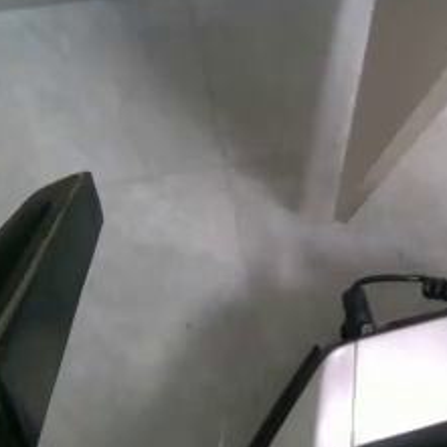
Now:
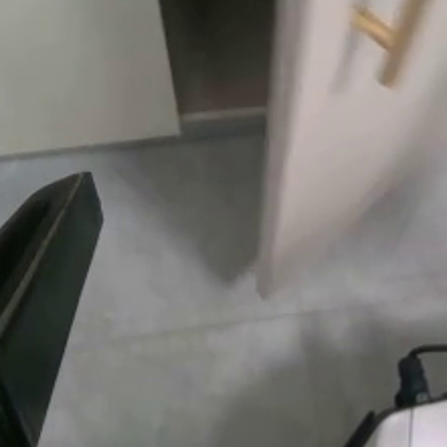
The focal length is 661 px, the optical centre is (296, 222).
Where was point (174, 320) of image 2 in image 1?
[99, 175]
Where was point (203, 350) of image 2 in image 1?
[129, 203]
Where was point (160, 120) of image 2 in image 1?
out of view
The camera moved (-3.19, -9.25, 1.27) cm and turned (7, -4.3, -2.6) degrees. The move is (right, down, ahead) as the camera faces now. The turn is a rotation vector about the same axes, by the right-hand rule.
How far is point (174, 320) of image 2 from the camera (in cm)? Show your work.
Match in image 1: (99, 175)
Lens distortion: small
Corrected for the turn = (99, 175) rotated by (-7, 4.3, 2.6) degrees = (153, 248)
Parallax in y = 248 − 320 = -72 px
Pixels from centre = 248 − 222 = 26 px
Depth = (focal length × move down − pixels from centre × move ahead) ÷ parallax = (661 × (-9.25) − 26 × 1.27) ÷ (-72) = (-6114.25 − 33.02) ÷ (-72) = -6147.27 ÷ (-72) = 85.4 cm
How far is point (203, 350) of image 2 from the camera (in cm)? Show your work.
Match in image 1: (129, 203)
Lens distortion: small
Corrected for the turn = (129, 203) rotated by (-7, 4.3, 2.6) degrees = (180, 277)
Parallax in y = 277 − 350 = -73 px
Pixels from centre = 277 − 222 = 55 px
Depth = (focal length × move down − pixels from centre × move ahead) ÷ parallax = (661 × (-9.25) − 55 × 1.27) ÷ (-73) = (-6114.25 − 69.85) ÷ (-73) = -6184.1 ÷ (-73) = 84.7 cm
